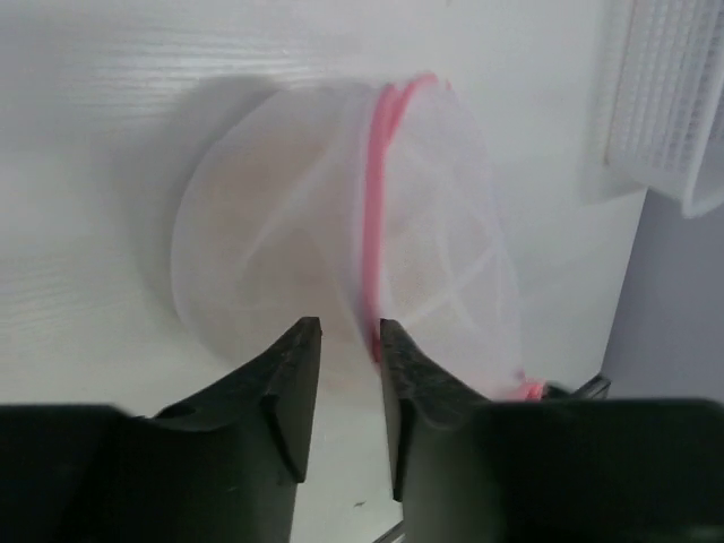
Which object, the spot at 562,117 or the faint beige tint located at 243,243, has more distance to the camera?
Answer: the spot at 562,117
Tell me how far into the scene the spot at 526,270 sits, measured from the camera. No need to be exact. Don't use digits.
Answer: forty-nine centimetres
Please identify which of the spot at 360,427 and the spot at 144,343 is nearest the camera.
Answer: the spot at 144,343
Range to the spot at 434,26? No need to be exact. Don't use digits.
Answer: thirty centimetres
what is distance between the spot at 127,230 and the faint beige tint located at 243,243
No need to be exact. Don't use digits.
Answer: six centimetres
